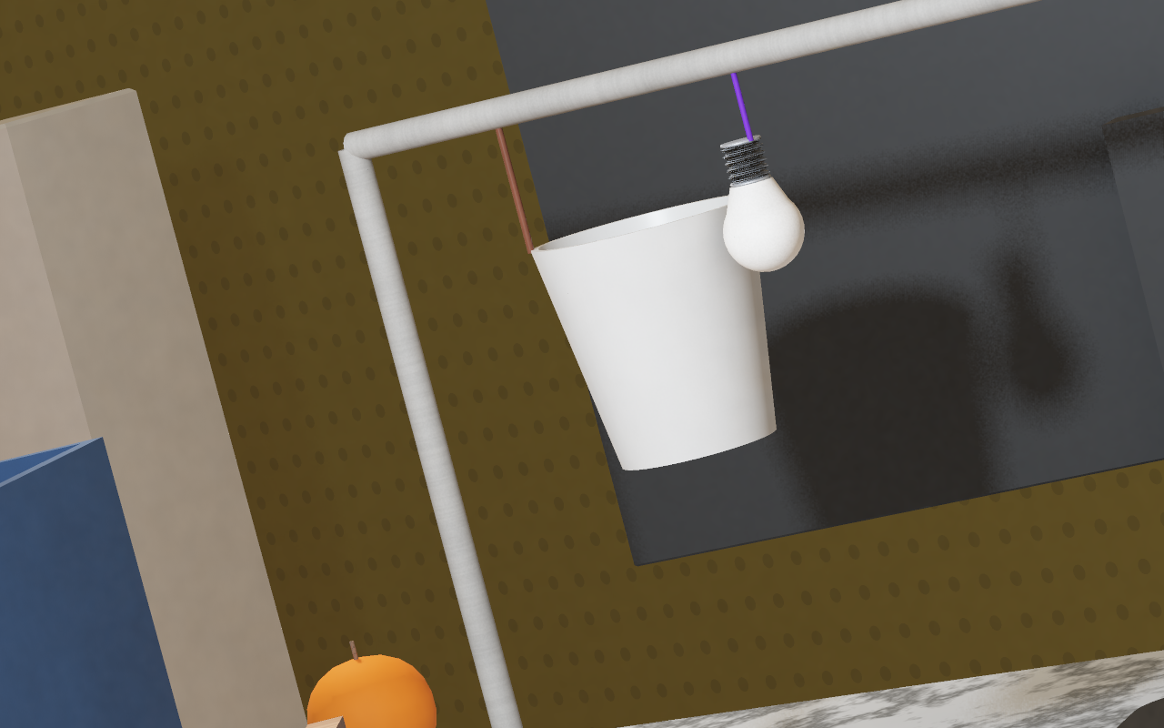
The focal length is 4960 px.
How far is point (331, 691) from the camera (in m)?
2.657
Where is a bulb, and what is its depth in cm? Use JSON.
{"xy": [758, 212], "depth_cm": 190.9}
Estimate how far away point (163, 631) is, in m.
4.391
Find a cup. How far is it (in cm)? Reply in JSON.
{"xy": [665, 333], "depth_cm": 193.4}
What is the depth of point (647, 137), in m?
2.224
